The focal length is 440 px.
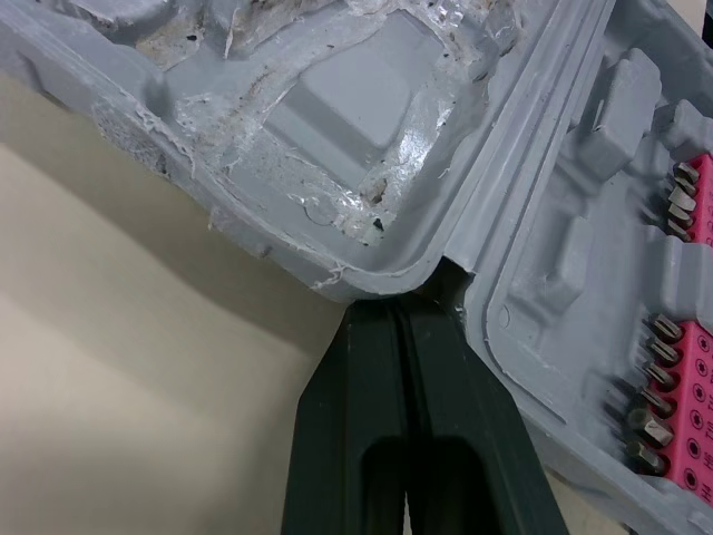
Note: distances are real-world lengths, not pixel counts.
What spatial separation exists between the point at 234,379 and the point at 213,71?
6.8cm

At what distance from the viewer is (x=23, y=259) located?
0.266 ft

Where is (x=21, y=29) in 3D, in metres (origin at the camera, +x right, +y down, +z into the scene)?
(-0.054, -0.039, 0.071)

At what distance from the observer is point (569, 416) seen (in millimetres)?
86

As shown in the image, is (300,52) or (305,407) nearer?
(305,407)

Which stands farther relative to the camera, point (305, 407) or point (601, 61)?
point (601, 61)

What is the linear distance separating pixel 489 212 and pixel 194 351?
0.070m

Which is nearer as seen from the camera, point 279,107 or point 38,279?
point 38,279

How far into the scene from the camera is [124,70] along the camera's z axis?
0.249 ft

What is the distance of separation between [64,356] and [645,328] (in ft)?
0.478

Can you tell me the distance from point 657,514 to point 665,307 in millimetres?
59

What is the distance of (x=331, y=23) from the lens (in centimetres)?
11.6

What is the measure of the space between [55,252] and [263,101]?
5.4cm

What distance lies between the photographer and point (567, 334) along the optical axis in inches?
4.47

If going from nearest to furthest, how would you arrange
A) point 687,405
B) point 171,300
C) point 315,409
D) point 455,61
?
point 315,409 → point 171,300 → point 687,405 → point 455,61

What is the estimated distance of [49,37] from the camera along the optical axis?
0.072 meters

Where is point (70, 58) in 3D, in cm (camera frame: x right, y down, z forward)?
(-4.7, -3.5, 7.2)

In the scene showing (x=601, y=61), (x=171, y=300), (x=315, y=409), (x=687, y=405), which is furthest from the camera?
(x=601, y=61)

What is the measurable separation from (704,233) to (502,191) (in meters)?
0.086

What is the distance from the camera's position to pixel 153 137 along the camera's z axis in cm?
7.5

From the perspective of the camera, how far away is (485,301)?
0.087 metres

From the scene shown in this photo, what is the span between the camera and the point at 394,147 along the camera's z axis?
0.368 feet

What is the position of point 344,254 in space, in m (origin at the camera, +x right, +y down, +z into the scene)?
(-0.002, -0.003, 0.097)
